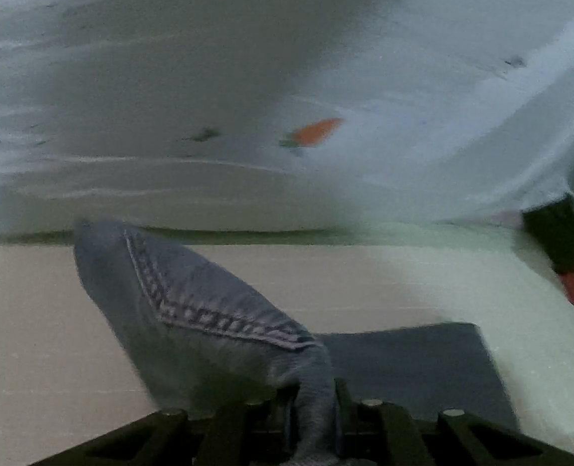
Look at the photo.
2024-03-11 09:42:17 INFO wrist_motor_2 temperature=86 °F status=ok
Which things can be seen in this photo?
Denim clothing, a pale printed sheet, a light flat surface, a dark gripper

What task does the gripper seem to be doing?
It seems to be picking up or folding a piece of clothing.

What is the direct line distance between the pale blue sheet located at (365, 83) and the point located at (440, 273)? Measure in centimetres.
~28.1 centimeters.

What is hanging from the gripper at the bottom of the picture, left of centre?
It is a piece of dark blue-grey denim clothing with visible stitching.

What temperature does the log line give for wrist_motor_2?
86 °F

